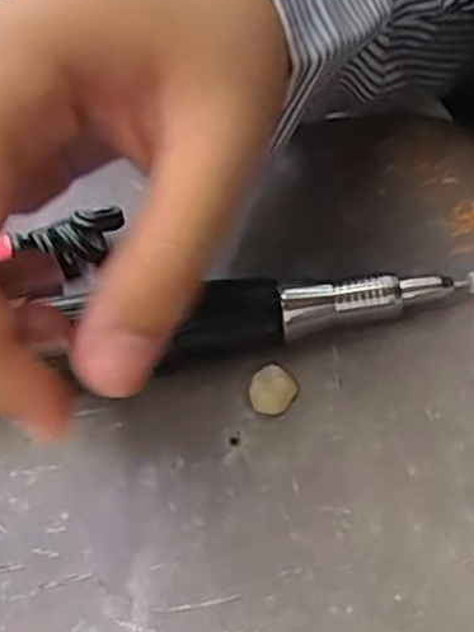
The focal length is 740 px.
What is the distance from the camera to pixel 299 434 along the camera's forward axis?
0.665ft

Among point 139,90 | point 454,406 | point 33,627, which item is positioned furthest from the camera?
point 454,406

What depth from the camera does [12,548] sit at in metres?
0.193

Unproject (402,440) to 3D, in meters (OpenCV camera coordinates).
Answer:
(0.045, 0.034, 0.197)

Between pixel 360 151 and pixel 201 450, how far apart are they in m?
0.135

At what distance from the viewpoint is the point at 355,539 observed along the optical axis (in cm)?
18.2

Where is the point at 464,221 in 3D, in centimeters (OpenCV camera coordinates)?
(7.7, -3.2, 24.6)

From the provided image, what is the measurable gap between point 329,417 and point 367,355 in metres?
0.024

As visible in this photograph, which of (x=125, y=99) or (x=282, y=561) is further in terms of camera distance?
(x=282, y=561)

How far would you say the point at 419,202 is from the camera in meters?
0.254

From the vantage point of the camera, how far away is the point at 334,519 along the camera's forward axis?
18.6 cm

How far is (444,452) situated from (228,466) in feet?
0.190

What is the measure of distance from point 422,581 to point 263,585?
1.48 inches

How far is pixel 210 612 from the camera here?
0.578ft

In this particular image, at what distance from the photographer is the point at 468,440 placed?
0.639ft

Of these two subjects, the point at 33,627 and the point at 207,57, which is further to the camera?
the point at 33,627

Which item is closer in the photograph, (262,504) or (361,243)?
(262,504)

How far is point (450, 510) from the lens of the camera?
0.183 metres

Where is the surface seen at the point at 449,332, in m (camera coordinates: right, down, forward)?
(0.064, 0.005, 0.218)

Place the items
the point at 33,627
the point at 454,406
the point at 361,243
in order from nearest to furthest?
the point at 33,627 → the point at 454,406 → the point at 361,243

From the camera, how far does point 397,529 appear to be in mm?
182

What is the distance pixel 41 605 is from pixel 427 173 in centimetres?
18.7

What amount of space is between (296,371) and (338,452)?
0.093 feet
